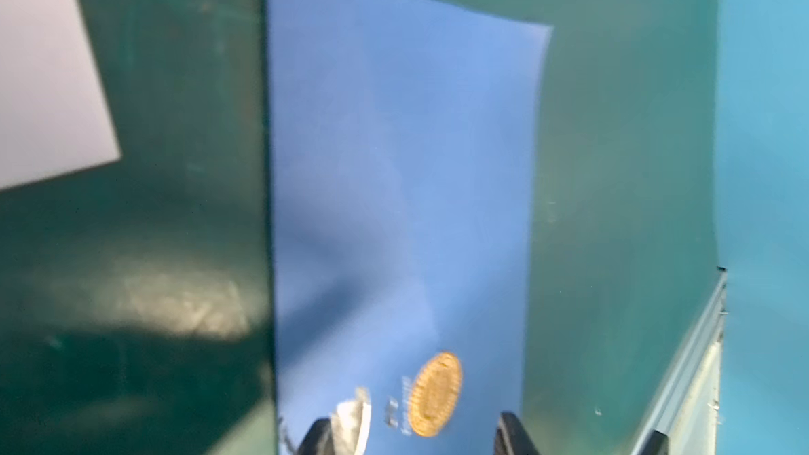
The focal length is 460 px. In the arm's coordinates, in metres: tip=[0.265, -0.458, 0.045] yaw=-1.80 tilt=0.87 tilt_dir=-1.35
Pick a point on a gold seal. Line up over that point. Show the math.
Gold seal: pixel (435, 390)
Spot straight below the gripper: (328, 367)
Offset right in the picture ≈ 0.041 m
Offset up in the picture ≈ -0.024 m
Picture right, in the arm's axes = (cos(yaw), sin(yaw)) = (cos(-1.80), sin(-1.80)) = (-0.227, -0.974)
Picture up, in the arm's axes = (-sin(yaw), cos(yaw)) = (0.974, -0.227)
Move = offset right × picture right + offset up × picture up = 0.041 × (-0.227, -0.974) + (-0.024) × (0.974, -0.227) = (-0.033, -0.034) m
Target = tip + move = (0.265, -0.458) + (-0.033, -0.034) = (0.232, -0.492) m
Length of the move = √((-0.033)² + (-0.034)²) = 0.047 m
Lined up already (within 0.02 m)? 0.047 ≥ 0.02, so no
